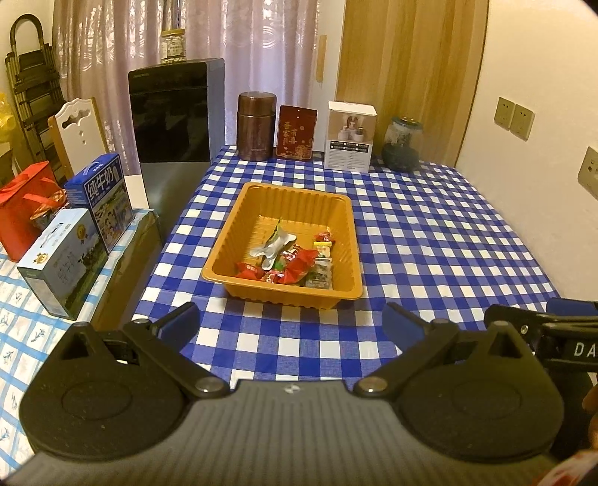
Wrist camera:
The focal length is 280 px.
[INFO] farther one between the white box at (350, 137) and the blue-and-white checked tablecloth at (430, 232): white box
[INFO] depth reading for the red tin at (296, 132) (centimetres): 77.1
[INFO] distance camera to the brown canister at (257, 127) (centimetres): 75.1
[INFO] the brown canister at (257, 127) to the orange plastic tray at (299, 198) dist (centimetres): 32.2
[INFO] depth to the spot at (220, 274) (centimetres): 39.1
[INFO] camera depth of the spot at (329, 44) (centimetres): 88.1
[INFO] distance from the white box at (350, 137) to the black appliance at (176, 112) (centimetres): 61.8
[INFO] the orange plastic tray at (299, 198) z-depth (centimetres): 56.1
